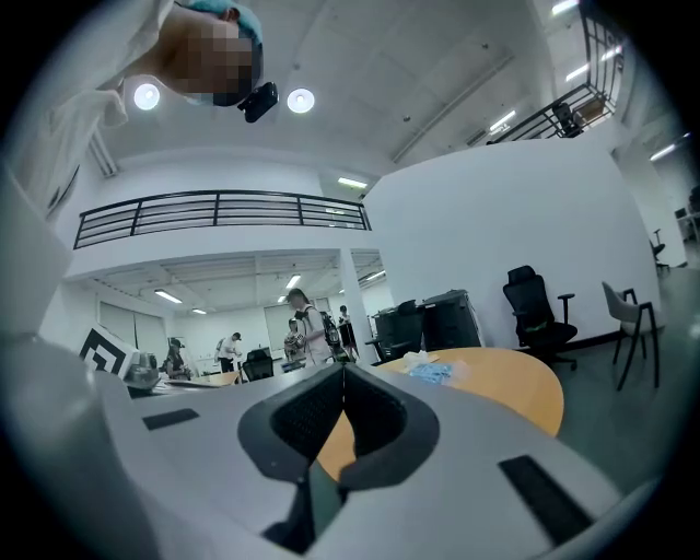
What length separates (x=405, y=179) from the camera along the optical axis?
101.78 inches

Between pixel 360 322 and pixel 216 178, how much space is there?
3799 millimetres

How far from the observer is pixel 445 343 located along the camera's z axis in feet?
5.286

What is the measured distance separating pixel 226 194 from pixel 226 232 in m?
0.909

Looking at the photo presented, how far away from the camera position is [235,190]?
2.415 m

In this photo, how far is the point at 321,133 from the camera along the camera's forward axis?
3.715 meters

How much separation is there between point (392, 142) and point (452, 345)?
615.1cm

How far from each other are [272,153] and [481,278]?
4563mm

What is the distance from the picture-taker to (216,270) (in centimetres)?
275.7

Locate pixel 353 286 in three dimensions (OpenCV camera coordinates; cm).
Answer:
(14.8, 5.2, 292.4)

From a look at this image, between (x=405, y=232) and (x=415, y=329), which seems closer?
(x=415, y=329)

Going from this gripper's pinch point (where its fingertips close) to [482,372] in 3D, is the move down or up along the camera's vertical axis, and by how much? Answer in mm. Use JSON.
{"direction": "down", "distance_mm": 334}

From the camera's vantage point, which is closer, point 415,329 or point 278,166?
point 415,329

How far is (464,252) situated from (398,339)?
150.5 centimetres

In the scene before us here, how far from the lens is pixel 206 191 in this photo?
2123 millimetres

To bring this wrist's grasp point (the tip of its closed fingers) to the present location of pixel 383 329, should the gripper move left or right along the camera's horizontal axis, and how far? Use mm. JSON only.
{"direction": "right", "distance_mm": 575}

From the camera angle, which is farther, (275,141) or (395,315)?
(275,141)

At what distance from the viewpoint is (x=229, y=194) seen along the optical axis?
7.722 ft

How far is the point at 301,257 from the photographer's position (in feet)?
11.421

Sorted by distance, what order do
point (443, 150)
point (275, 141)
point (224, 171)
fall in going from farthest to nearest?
point (443, 150) → point (275, 141) → point (224, 171)

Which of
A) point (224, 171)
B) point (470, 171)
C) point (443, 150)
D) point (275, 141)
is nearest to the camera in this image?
point (470, 171)

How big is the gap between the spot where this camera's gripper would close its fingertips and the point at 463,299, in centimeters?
200.6

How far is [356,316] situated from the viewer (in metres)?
2.801

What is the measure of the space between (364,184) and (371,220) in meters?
2.834

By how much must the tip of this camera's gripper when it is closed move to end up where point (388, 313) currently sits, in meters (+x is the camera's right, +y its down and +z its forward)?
(0.620, 0.376, 2.162)

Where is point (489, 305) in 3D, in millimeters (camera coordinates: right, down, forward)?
(1845, 289, 1710)

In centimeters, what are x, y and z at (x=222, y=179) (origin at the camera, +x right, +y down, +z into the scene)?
(-232.1, -195.5, 238.4)
